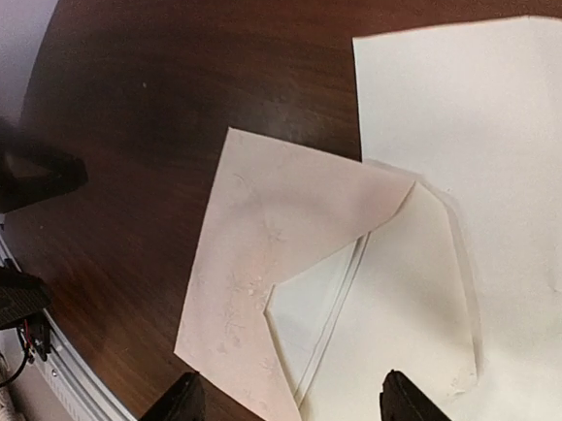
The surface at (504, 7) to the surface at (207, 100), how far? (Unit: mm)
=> Roughly 183 millimeters in a straight line.
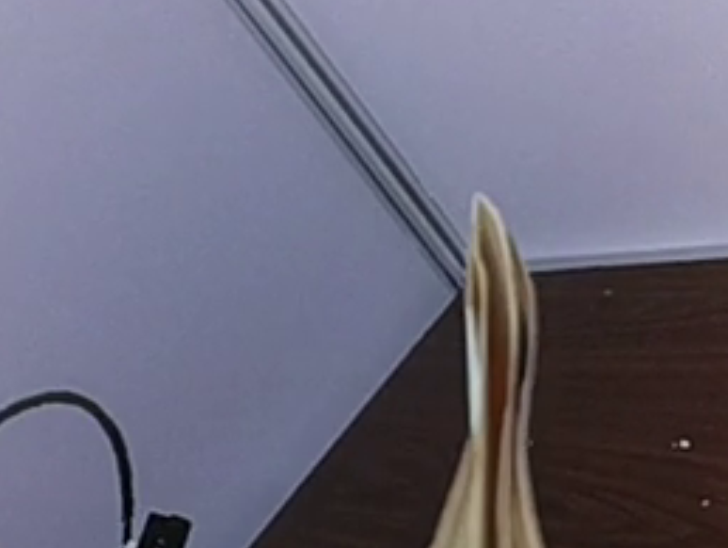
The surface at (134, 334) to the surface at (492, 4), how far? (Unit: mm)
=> Roughly 393 millimeters in a straight line.
